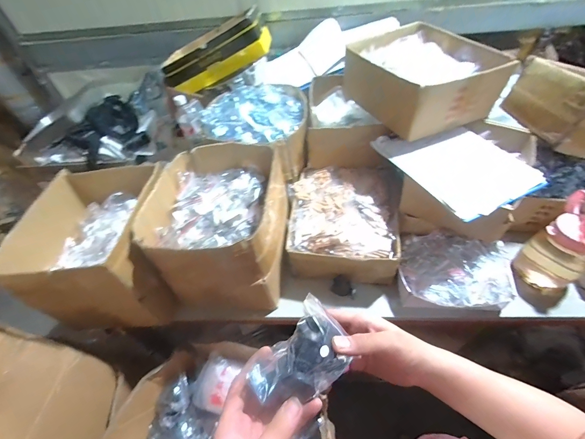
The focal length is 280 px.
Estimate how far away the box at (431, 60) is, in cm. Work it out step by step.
Endpoints: (344, 66), (519, 66)
Real span ≈ 44.9 cm
Span in pixels = 519 - 344 = 175 px
Distance = focal length × real span / span in pixels = 280 × 44.9 / 175 = 71.8 cm
